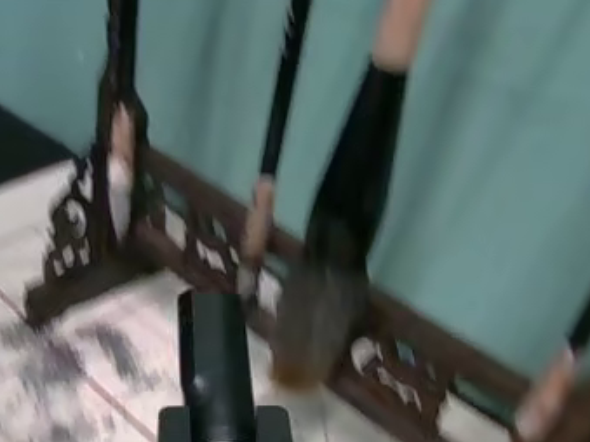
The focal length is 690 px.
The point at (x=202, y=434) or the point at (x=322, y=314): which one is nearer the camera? the point at (x=202, y=434)
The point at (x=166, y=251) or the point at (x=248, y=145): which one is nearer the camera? the point at (x=166, y=251)
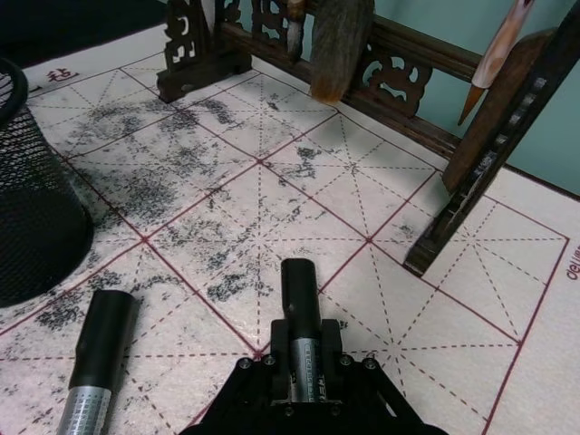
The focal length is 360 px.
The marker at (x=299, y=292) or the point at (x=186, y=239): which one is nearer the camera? the marker at (x=299, y=292)
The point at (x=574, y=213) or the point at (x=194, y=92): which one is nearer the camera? the point at (x=574, y=213)
